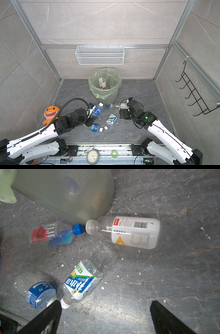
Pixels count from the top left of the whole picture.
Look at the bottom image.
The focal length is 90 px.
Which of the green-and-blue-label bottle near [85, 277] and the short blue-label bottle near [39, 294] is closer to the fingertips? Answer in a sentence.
The jaws are nearer to one of the short blue-label bottle near [39, 294] and the green-and-blue-label bottle near [85, 277], namely the green-and-blue-label bottle.
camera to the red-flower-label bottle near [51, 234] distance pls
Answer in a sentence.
Seen from the camera, the red-flower-label bottle near [51, 234] lies at a depth of 26.9 centimeters.
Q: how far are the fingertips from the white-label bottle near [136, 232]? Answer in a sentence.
Distance from the claw tips to the white-label bottle near [136, 232] is estimated at 15.2 centimeters.
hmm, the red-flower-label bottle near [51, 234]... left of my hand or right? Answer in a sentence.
From the hand's current position, the red-flower-label bottle near [51, 234] is to the left.
